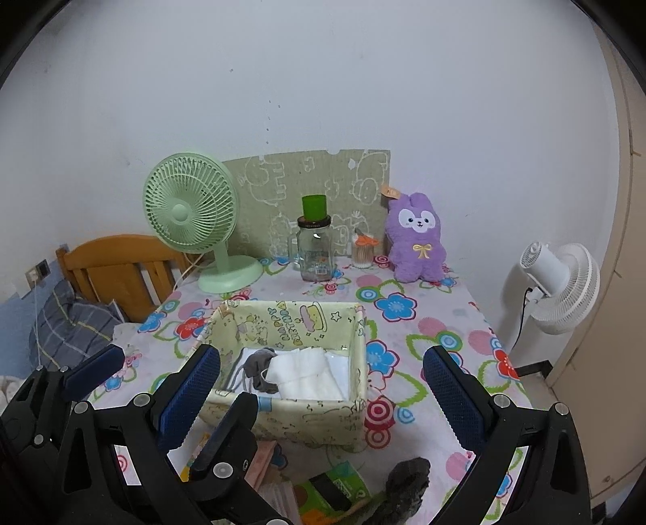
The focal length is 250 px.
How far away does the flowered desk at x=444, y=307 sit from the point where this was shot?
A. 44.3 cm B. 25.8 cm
A
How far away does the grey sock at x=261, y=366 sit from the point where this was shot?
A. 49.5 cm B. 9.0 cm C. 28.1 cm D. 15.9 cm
C
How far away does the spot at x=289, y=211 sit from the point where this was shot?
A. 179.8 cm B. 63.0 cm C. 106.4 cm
B
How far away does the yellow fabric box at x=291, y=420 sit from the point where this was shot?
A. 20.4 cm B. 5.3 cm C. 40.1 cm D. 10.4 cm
A
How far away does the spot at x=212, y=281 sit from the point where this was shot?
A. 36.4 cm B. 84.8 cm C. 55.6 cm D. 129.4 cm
C
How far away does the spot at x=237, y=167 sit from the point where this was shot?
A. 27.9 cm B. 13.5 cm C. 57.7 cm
C
